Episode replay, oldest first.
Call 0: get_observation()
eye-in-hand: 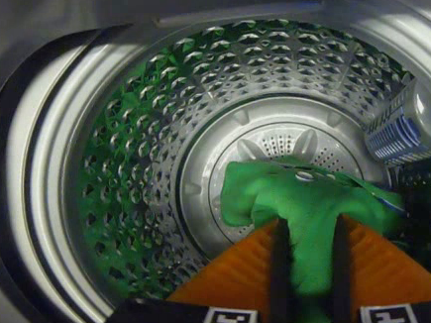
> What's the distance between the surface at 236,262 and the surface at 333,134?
about 0.148 m
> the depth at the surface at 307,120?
about 0.227 m
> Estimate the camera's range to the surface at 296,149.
about 0.232 m
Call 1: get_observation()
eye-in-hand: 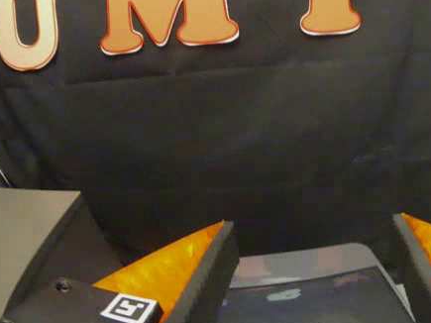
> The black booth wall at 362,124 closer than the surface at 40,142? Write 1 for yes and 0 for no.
1
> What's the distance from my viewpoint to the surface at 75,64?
about 0.826 m
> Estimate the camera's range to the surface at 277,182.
about 0.942 m
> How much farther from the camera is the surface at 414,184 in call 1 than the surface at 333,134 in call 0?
0.702 m
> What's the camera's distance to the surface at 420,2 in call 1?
about 0.648 m
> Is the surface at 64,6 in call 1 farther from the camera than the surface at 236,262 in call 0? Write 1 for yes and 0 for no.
1
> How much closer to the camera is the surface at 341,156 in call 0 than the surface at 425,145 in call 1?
0.623 m
